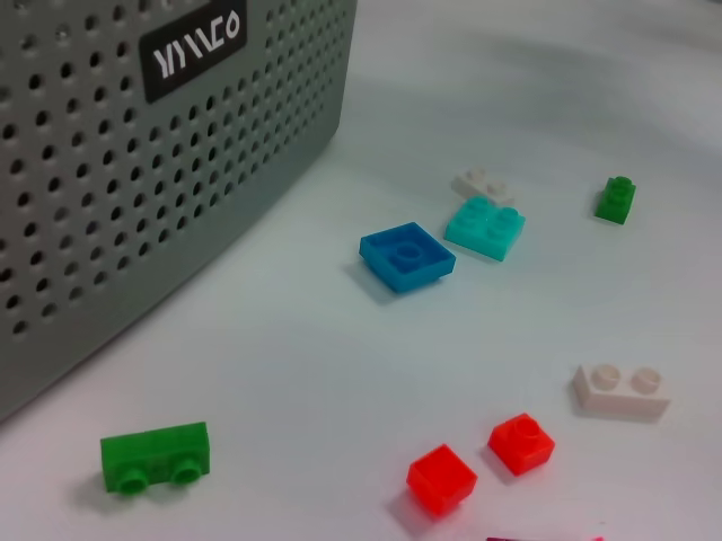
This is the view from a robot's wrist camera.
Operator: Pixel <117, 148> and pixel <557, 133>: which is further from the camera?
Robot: pixel <557, 133>
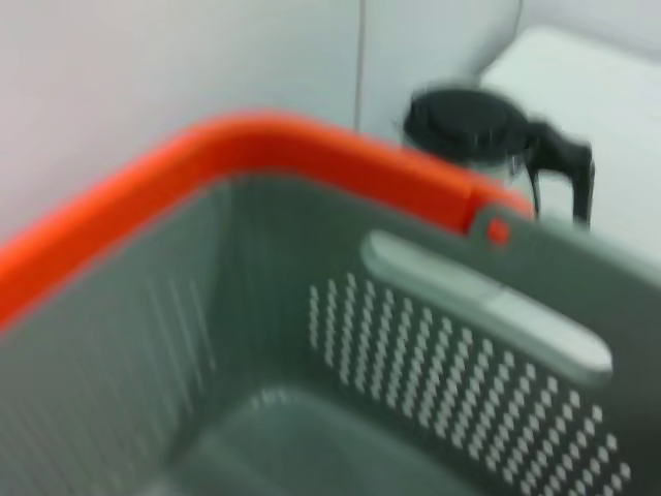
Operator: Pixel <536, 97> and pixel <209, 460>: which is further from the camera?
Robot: pixel <536, 97>
